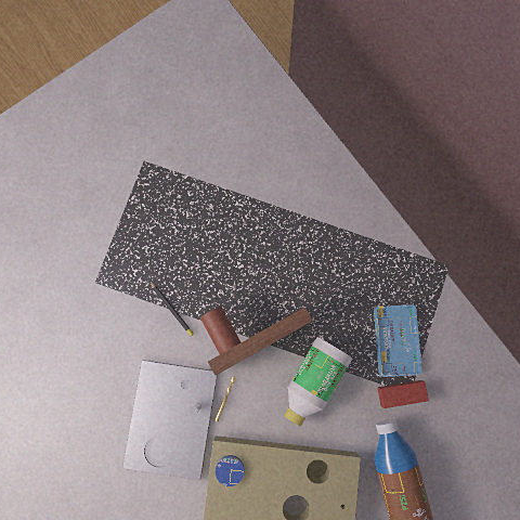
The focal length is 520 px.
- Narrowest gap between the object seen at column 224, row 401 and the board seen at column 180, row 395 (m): 0.007
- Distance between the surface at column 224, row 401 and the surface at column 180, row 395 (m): 0.068
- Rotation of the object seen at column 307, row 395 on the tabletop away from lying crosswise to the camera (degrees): 59
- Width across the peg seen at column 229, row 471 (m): 0.041
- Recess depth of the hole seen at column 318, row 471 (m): 0.031
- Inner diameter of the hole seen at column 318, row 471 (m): 0.034
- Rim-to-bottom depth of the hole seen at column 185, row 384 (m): 0.004
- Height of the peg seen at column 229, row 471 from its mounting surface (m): 0.009
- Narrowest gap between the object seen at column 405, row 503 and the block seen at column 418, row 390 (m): 0.017
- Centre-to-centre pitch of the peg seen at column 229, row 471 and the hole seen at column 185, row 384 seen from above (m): 0.138
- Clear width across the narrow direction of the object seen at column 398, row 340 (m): 0.058
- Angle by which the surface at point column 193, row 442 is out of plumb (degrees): 90
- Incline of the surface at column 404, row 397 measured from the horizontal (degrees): 0
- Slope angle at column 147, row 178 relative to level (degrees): 0
